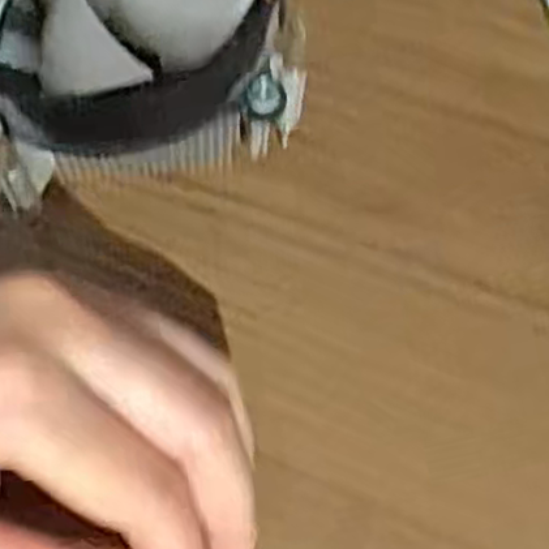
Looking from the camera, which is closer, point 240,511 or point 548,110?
point 240,511

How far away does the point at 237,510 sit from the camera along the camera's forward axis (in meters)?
0.215

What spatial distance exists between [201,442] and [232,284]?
0.067m

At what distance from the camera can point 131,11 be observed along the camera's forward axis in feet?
0.723

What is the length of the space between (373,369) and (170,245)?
0.067 meters

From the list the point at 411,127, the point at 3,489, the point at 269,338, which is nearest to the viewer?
the point at 3,489

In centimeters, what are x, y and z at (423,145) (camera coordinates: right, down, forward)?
(4.5, -3.9, 28.3)

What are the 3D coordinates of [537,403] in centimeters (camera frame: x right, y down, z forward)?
(7.3, 3.6, 25.8)

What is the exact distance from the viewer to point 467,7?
30.1 cm

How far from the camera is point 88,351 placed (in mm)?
194

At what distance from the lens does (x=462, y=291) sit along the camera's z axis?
265 mm

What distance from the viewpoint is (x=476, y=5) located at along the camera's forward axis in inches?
11.83

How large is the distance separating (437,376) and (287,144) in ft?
0.262

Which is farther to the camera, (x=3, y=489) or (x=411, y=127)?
(x=411, y=127)

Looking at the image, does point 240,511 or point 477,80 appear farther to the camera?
point 477,80

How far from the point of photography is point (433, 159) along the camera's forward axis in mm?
280

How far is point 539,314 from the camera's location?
264 millimetres

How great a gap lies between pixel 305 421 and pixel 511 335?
0.063 meters

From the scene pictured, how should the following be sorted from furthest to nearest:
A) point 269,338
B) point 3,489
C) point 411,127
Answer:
1. point 411,127
2. point 269,338
3. point 3,489

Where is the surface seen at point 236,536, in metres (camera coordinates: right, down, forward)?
(-0.009, 0.061, 0.216)

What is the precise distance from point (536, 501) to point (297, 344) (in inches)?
3.03

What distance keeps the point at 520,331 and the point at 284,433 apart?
2.85 inches

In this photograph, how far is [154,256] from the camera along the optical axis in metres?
0.264
